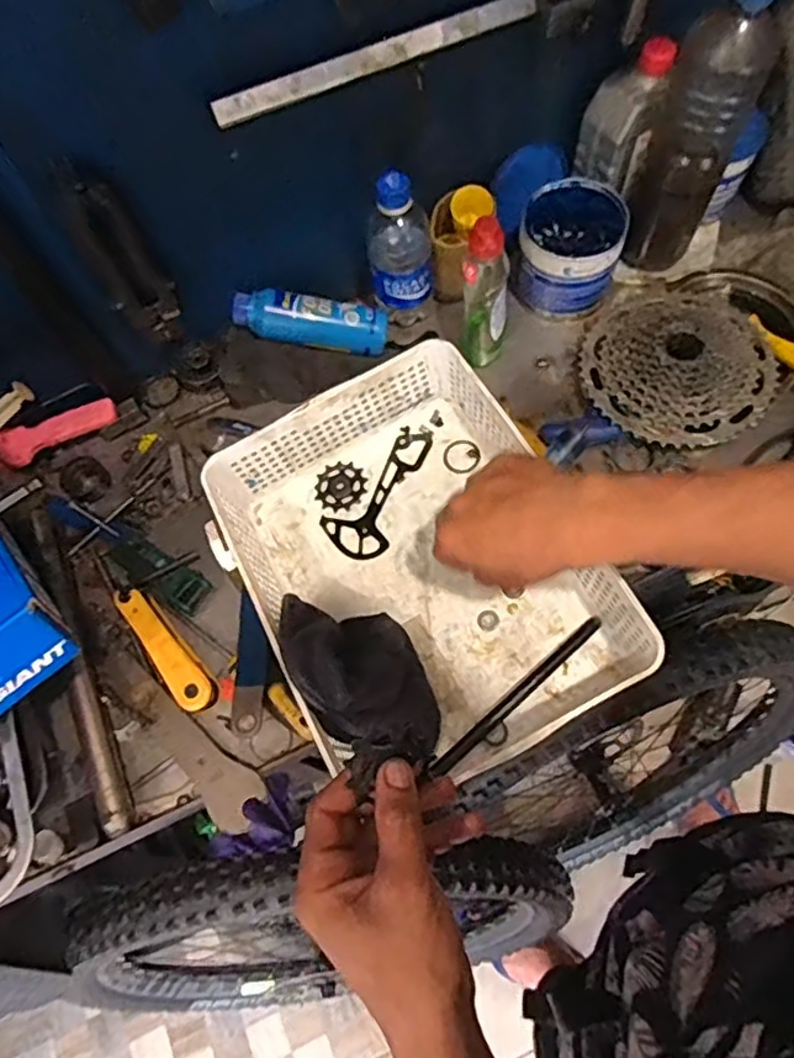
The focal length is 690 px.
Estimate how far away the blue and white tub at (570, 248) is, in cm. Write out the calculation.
Edges: (570, 177), (570, 317)
Actual span across the view: about 14.5 cm
Apparent span = 317 - 177 = 140 px
Depth = focal length * actual span / apparent span = 690 * 14.5 / 140 = 71.5 cm
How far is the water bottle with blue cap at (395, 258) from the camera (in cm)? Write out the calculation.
Edges: (392, 170), (405, 327)
Actual span across the view: about 15.7 cm
Apparent span = sqrt((405 - 392)^2 + (327 - 170)^2) = 158 px
Depth = focal length * actual span / apparent span = 690 * 15.7 / 158 = 68.6 cm
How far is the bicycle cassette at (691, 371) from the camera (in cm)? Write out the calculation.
Edges: (578, 372), (781, 372)
Actual span across the view: about 19.5 cm
Apparent span = 781 - 578 = 203 px
Depth = focal length * actual span / apparent span = 690 * 19.5 / 203 = 66.3 cm
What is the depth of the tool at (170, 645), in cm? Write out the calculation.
Edges: (124, 591), (207, 709)
Actual span across the view: about 12.7 cm
Apparent span = sqrt((207 - 124)^2 + (709 - 591)^2) = 144 px
Depth = focal length * actual span / apparent span = 690 * 12.7 / 144 = 60.9 cm
